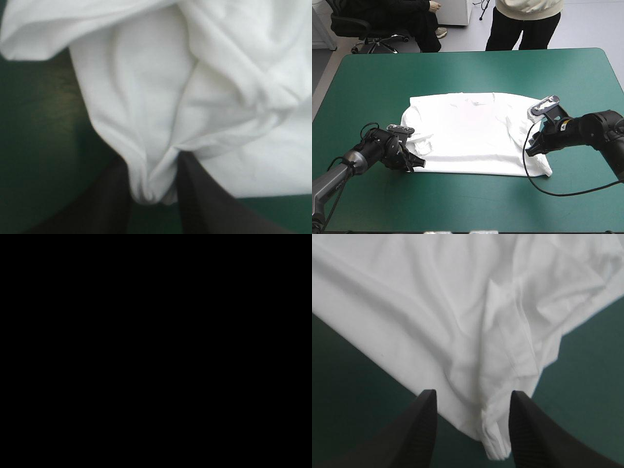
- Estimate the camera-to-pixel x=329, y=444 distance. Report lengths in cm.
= 26.9
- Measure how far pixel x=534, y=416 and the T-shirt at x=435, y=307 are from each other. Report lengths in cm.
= 20.5
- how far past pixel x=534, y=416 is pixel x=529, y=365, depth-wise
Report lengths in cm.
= 17.2
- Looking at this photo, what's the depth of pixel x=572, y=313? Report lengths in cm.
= 26.9
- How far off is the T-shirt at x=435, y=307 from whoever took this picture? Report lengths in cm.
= 27.7
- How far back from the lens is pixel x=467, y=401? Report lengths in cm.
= 26.4
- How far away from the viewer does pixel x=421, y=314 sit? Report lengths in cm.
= 27.7
